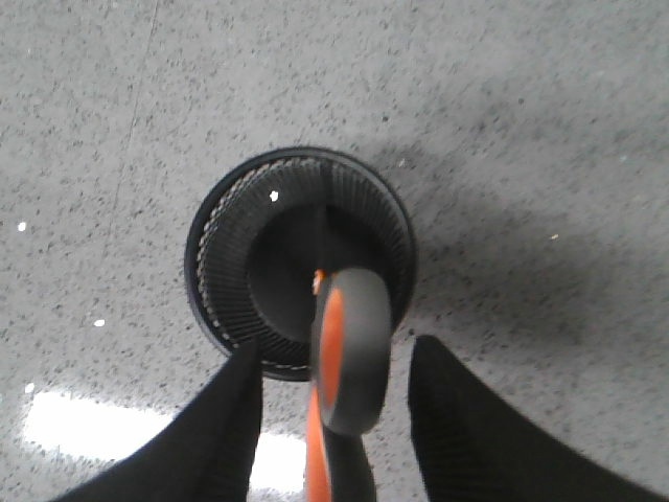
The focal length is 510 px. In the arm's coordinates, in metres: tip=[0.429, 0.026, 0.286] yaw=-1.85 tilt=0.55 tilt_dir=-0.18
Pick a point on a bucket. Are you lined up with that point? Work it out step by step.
Bucket: at (225, 282)
Going straight down, the gripper lands at: (341, 379)
Error right in the image: about -0.058 m
Error up in the image: about 0.036 m
Image right, in the arm's axes = (cos(yaw), sin(yaw)) = (cos(-1.85), sin(-1.85)) = (-0.276, -0.961)
Image up, in the arm's axes = (-sin(yaw), cos(yaw)) = (0.961, -0.276)
Move = error right * image right + error up * image up = -0.058 * (-0.276, -0.961) + 0.036 * (0.961, -0.276) = (0.051, 0.046) m
Target = tip + move = (0.429, 0.026) + (0.051, 0.046) = (0.480, 0.072) m
Distance to move = sqrt(0.051^2 + 0.046^2) = 0.069 m
Lined up (within 0.02 m)? 0.069 >= 0.02, so no
